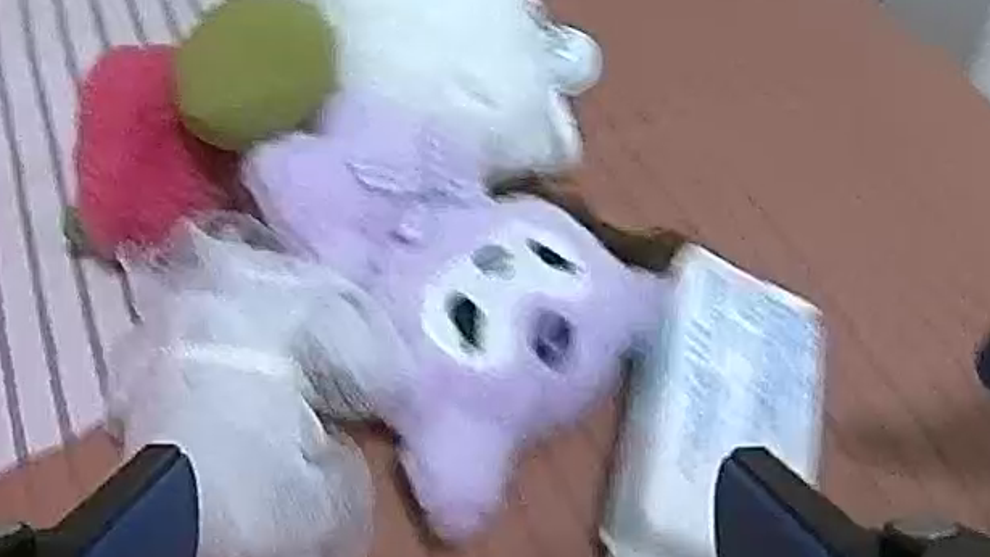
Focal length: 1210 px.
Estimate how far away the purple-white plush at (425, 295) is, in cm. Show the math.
Real span ≈ 10.1 cm
Edge pixels: (262, 146), (567, 424)
Span in pixels = sqrt((567 - 262)^2 + (424 - 146)^2) = 413 px
Distance = focal length * real span / span in pixels = 1210 * 10.1 / 413 = 29.6 cm
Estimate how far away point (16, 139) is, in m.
0.365
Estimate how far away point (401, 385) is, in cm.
26.8
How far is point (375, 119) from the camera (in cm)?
31.0
